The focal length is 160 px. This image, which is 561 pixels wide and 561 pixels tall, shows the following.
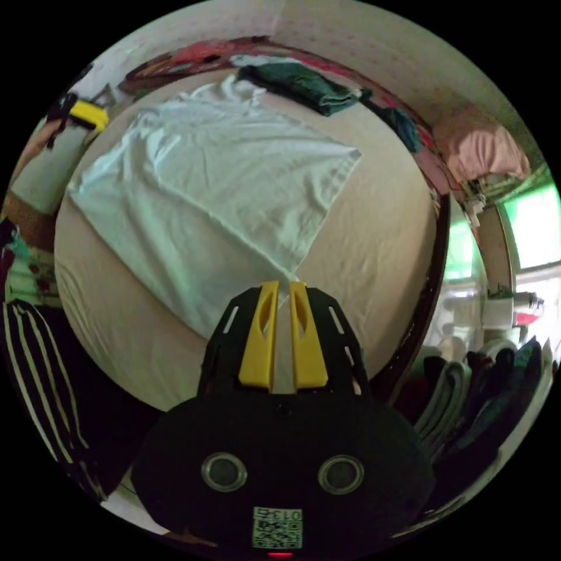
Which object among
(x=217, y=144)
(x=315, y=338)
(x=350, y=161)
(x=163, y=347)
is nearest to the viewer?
(x=315, y=338)

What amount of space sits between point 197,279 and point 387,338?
0.286 m

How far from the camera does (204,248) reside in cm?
18.0

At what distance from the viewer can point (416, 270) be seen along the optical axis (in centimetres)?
24.8

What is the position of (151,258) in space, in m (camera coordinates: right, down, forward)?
(-0.162, -0.033, 0.166)

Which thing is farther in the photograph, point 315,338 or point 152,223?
point 152,223

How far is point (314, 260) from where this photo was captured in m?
0.207

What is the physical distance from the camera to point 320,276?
0.207m

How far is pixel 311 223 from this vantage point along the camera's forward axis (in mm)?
210

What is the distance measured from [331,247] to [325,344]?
168 mm

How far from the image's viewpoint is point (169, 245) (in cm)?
17.2

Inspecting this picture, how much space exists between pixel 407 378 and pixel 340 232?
23.6 centimetres

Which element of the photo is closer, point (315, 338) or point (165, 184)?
point (315, 338)

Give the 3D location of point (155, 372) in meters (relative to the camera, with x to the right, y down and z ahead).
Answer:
(-0.162, 0.111, 0.156)

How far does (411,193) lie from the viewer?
26.9cm

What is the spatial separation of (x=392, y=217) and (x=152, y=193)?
0.392 meters

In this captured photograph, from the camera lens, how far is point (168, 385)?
0.518 feet

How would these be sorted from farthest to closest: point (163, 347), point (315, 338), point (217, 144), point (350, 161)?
point (350, 161) → point (217, 144) → point (163, 347) → point (315, 338)

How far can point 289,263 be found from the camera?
199mm

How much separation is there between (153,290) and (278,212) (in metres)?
0.185

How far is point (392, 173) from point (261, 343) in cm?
41.6

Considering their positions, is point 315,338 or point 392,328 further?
point 392,328

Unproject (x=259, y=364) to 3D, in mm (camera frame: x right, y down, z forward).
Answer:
(-9, 33, 64)
